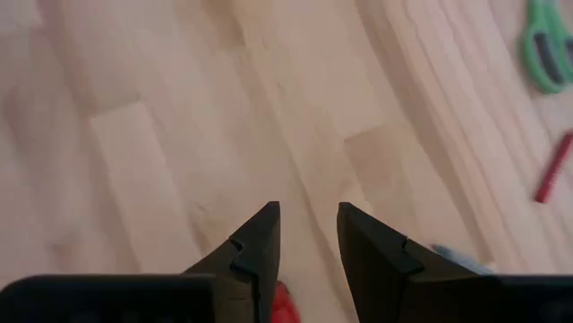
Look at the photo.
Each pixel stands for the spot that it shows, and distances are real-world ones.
Prompt: How far is the point at [224, 185] located from the point at [528, 180]? Roughly is fine.
Response: Roughly 29 cm.

Prompt: How far does the point at [72, 39] lie from the point of view of this shot? Roughly is fine.
Response: Roughly 22 cm.

Prompt: Which is nearer in depth, the point at [528, 180] or the point at [224, 185]?
Response: The point at [224, 185].

